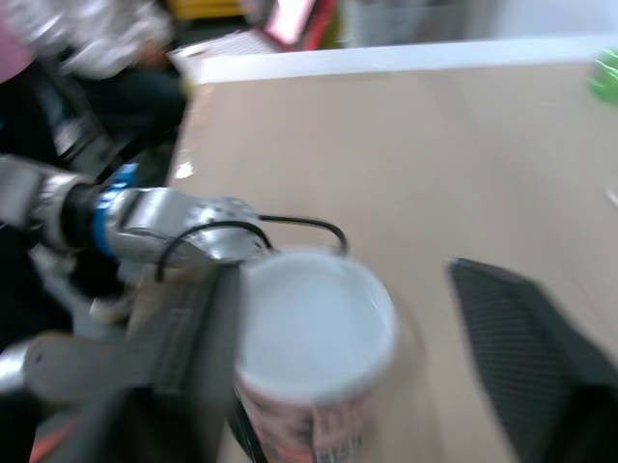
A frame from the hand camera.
**Question:** What is the depth value of the spot at [25, 196]? Use a full sentence.
**Answer:** As far as I can tell, the spot at [25, 196] is 31.6cm from the camera.

**Question:** Please report the distance between the lens and the spot at [29, 353]. Use a full sentence.
**Answer:** The spot at [29, 353] has a depth from the camera of 43.1cm.

**Question:** Measure the spot at [184, 247] to the spot at [29, 353], straight line. Use a full sentence.
**Answer:** The real-world distance between the spot at [184, 247] and the spot at [29, 353] is approximately 30.2cm.

**Question:** If you measured straight from the spot at [83, 47] to the spot at [25, 196] with a ruler, what would you get? Use a full sentence.
**Answer:** The distance from the spot at [83, 47] to the spot at [25, 196] is 112.1cm.

**Question:** The spot at [304, 439] or the spot at [184, 247]: which one is nearer the camera? Use a full sentence.
**Answer:** Measured from the camera, the closer of the spot at [304, 439] and the spot at [184, 247] is the spot at [304, 439].

**Question:** I'm wondering how far the spot at [36, 224] is from the spot at [328, 360]. Use a full sentence.
**Answer:** As the crow flies, the spot at [328, 360] to the spot at [36, 224] is 30.7cm.

**Question:** Which is closer to the camera if you compare the spot at [83, 47] and the spot at [328, 360]? Use a full sentence.
**Answer:** Comparing the spot at [83, 47] and the spot at [328, 360], the smaller distance from the camera belongs to the spot at [328, 360].

